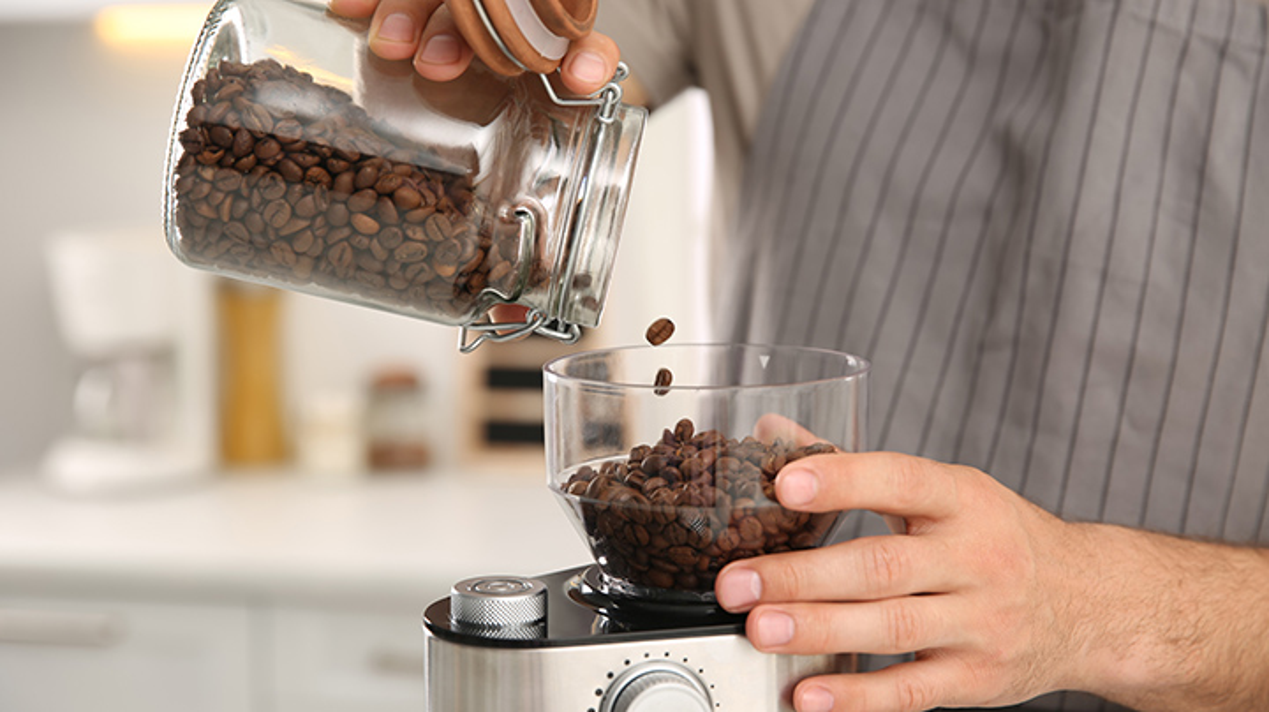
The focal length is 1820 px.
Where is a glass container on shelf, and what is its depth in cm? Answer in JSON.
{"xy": [395, 422], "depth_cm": 222.5}
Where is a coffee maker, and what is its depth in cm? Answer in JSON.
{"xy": [131, 363], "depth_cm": 213.1}
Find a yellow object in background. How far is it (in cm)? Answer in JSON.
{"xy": [251, 376], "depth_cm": 226.7}
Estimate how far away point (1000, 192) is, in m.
1.40
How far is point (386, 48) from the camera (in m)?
1.04
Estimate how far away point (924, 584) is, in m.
1.03
